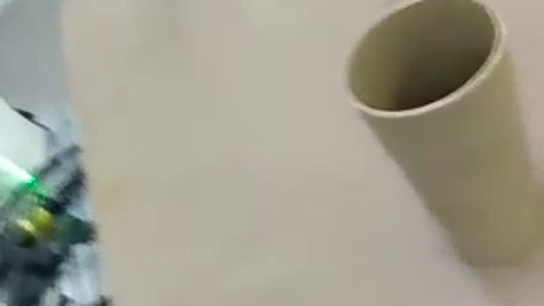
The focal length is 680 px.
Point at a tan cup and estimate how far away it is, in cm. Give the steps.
Pixel: (430, 79)
Opposite edges: (387, 149), (520, 118)
Size in the image = √((520 − 387)² + (149 − 118)²) = 137 px
Physical size ≈ 7.0 cm
Distance = focal length × physical size / size in the image = 680 × 7.0 / 137 = 34.7 cm
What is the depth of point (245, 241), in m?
0.536
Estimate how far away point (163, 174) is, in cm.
64.8
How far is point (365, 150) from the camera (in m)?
0.531
